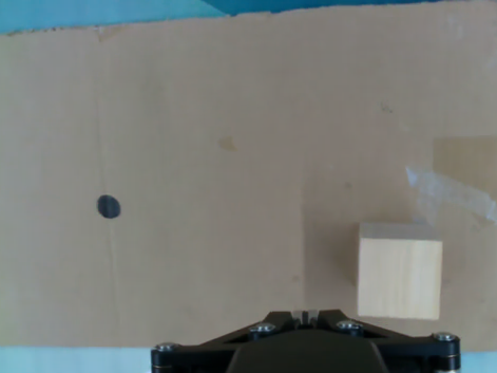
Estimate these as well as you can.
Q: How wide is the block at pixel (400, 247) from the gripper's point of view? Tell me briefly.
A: Edge to edge, the block at pixel (400, 247) spans 59 millimetres.
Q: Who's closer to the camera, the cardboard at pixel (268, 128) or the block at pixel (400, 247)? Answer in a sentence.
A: Checking the cardboard at pixel (268, 128) against the block at pixel (400, 247), the one with less depth is the block.
